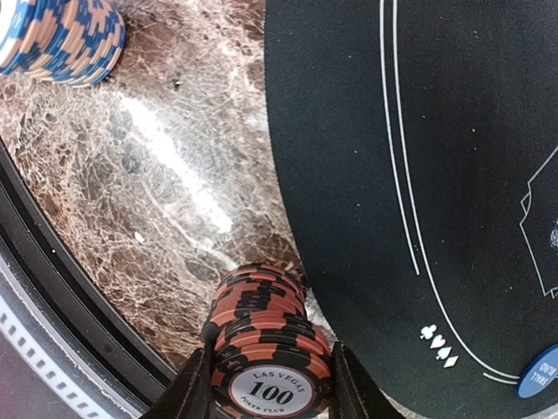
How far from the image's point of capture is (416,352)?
0.13 metres

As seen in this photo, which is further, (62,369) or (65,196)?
(62,369)

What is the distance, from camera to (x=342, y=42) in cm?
9.8

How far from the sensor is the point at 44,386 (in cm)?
16.0

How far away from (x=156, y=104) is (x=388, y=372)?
0.554ft

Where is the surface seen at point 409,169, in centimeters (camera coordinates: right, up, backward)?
(5.4, 1.6, -10.8)

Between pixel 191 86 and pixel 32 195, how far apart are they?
4.09 inches

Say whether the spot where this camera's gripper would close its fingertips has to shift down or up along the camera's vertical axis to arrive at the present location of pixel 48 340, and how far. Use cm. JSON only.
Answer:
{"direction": "down", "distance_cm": 3.4}

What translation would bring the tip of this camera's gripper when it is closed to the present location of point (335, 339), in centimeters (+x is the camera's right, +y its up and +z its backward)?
(3.0, -0.9, -3.8)

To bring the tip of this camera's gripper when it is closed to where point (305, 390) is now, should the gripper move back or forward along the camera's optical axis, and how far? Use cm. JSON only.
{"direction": "back", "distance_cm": 2.2}

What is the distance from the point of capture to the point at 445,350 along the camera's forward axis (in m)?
0.13

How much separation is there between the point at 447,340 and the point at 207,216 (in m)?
0.14

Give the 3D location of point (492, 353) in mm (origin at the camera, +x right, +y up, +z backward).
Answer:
(131, -85, -129)

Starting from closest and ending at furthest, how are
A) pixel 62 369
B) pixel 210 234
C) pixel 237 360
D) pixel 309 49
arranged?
1. pixel 237 360
2. pixel 309 49
3. pixel 210 234
4. pixel 62 369

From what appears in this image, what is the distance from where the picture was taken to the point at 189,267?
0.412 ft

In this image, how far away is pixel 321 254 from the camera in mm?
119

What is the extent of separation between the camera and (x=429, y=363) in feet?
0.43

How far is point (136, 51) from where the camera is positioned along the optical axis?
0.340 ft

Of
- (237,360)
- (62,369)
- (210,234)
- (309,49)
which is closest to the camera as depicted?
(237,360)

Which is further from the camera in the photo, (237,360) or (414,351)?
(414,351)

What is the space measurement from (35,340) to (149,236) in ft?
0.45

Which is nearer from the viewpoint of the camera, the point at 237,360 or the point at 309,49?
the point at 237,360

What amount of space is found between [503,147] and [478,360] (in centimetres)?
11.9

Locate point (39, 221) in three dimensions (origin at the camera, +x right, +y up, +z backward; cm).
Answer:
(-12.3, -0.6, -12.6)

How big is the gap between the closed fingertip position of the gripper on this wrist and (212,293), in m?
0.05

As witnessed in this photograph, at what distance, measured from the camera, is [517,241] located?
11.1 centimetres

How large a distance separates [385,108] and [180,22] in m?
0.09
